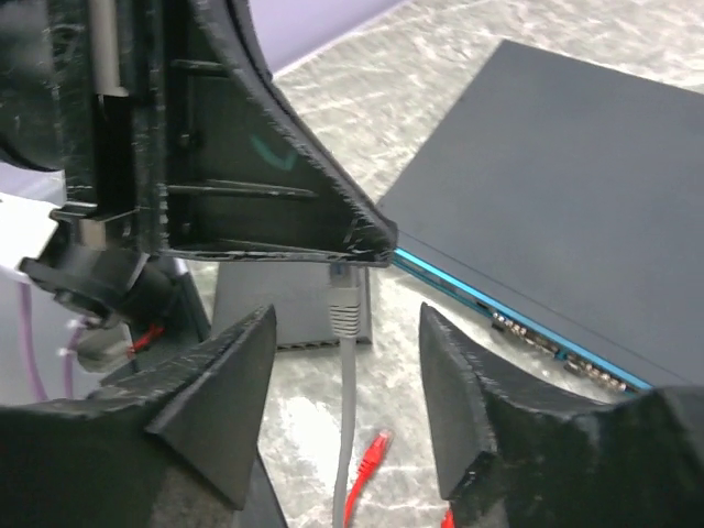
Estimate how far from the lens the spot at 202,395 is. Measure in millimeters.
82
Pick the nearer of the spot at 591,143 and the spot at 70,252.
spot at 70,252
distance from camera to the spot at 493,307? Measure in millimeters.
366
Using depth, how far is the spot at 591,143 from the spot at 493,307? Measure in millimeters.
193
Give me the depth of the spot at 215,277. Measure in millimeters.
482
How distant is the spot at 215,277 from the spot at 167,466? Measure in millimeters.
434
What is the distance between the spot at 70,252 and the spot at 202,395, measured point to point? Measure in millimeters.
337
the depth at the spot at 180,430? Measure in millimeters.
73
